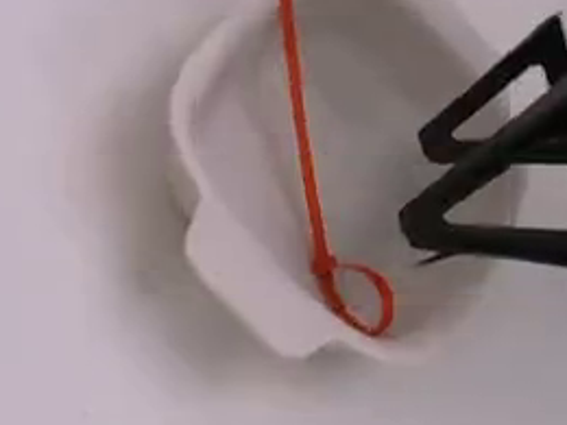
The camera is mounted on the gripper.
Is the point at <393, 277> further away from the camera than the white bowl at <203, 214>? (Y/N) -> Y
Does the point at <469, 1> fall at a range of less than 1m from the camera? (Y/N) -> Y
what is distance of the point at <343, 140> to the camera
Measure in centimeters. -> 40.1cm, roughly.
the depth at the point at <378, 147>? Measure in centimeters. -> It's 41.4cm away.
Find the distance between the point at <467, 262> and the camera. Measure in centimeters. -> 36.6cm, roughly.
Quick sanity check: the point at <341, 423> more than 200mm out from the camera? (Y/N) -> Y
